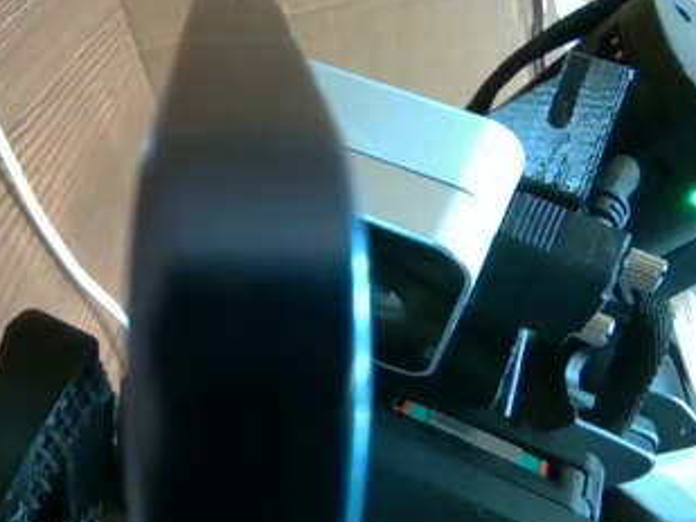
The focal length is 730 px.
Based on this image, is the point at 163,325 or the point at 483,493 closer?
the point at 163,325

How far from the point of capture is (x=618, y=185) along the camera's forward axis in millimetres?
173

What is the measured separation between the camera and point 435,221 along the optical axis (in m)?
0.108

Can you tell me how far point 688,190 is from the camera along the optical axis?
7.04 inches

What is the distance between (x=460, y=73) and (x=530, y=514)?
75.2cm

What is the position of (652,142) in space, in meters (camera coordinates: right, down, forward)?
(0.066, -0.026, 0.176)

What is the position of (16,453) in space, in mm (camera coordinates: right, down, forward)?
(-61, 35, 126)

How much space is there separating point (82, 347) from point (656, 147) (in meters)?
0.133

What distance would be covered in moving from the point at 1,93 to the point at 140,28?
32.2cm

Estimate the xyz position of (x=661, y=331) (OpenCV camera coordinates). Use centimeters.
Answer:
(8.7, 2.1, 21.9)

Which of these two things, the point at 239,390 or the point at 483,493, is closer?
the point at 239,390

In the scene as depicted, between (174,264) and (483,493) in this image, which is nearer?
(174,264)

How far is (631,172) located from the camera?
176 millimetres

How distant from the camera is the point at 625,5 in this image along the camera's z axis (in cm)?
19.1

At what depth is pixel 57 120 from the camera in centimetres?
61.1

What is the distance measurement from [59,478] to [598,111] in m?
0.141

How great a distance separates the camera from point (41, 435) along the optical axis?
13.0 centimetres

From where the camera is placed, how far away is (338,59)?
0.837 meters

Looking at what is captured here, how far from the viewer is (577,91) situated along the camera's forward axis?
0.182 m

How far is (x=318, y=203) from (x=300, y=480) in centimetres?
1.8
